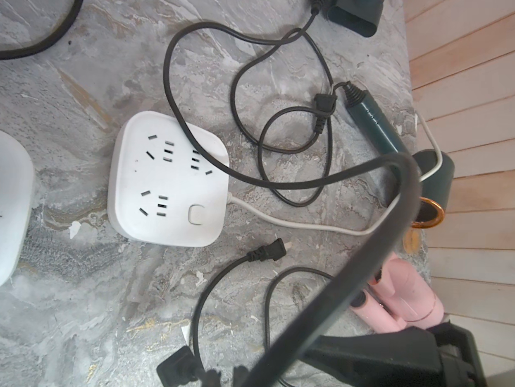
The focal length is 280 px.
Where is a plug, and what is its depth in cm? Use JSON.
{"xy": [268, 252], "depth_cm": 29.2}
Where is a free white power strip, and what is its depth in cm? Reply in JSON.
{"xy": [169, 190], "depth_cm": 22.1}
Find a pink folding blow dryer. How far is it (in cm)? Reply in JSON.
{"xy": [411, 302], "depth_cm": 39.9}
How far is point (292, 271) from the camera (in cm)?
33.7
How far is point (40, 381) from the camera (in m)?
0.20
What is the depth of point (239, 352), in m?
0.29
